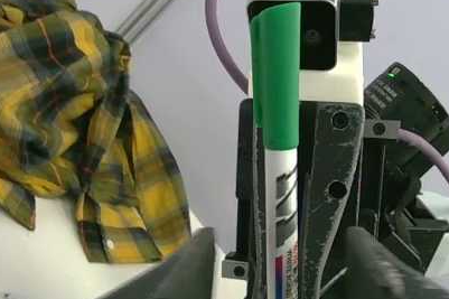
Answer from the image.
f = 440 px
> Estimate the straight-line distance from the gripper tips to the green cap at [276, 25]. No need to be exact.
roughly 68 mm
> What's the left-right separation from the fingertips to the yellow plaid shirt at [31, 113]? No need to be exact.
left: 273 mm
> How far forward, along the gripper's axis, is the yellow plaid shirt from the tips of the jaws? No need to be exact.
roughly 279 mm
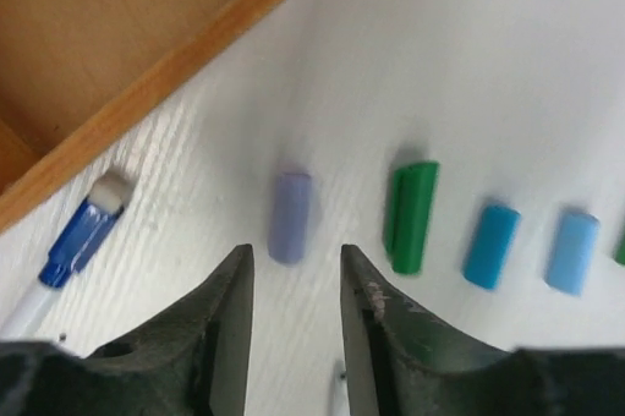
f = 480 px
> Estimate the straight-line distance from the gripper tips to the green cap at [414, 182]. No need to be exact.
roughly 48 mm
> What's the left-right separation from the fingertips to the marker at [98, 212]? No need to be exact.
left: 61 mm
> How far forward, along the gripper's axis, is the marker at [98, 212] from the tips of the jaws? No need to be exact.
roughly 10 mm
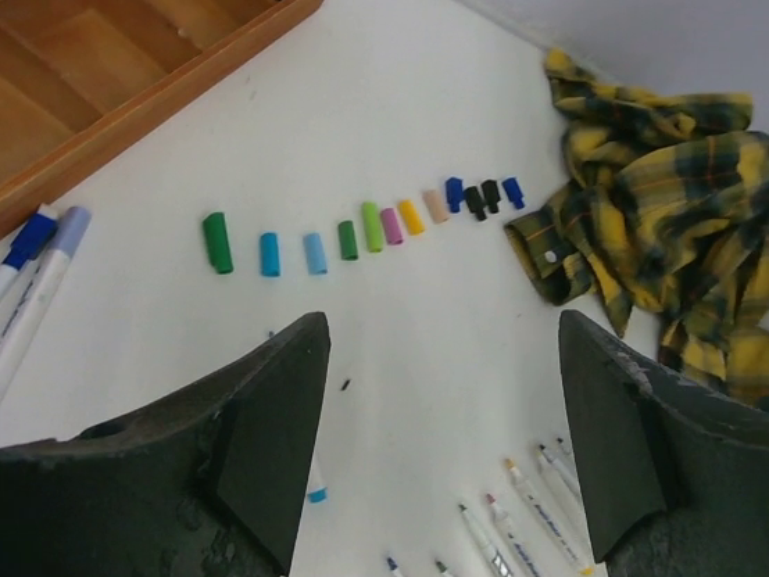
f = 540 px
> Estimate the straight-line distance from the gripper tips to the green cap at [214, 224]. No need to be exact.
roughly 262 mm
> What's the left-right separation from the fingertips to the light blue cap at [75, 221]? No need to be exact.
left: 213 mm
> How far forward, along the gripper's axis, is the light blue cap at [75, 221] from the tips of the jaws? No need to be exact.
roughly 132 mm
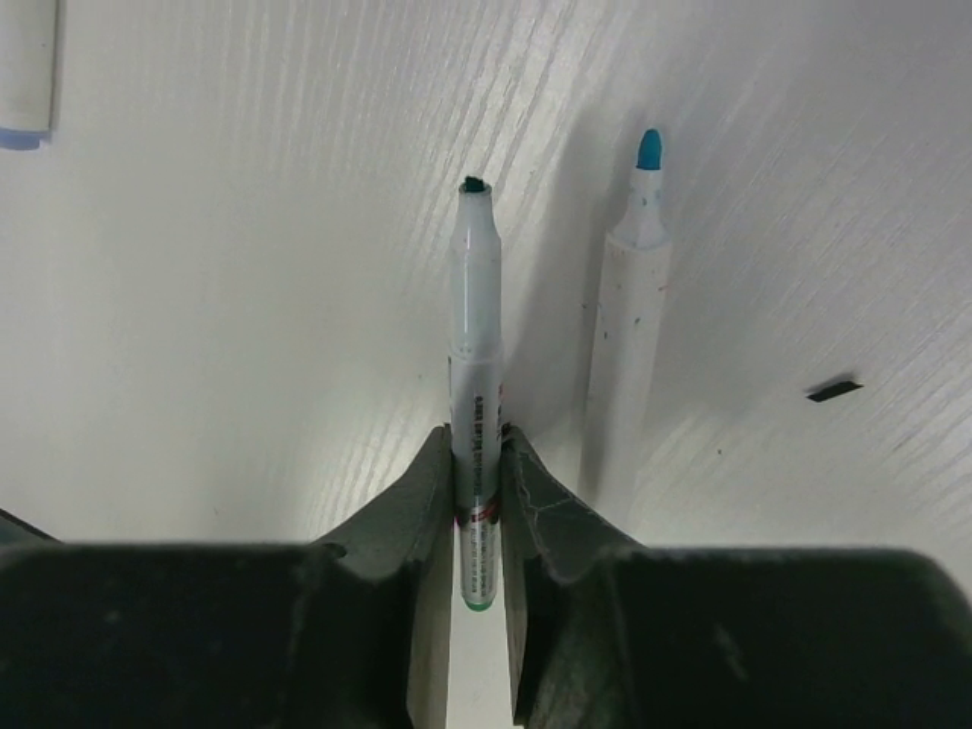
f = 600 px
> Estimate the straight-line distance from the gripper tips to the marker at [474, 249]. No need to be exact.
roughly 62 mm
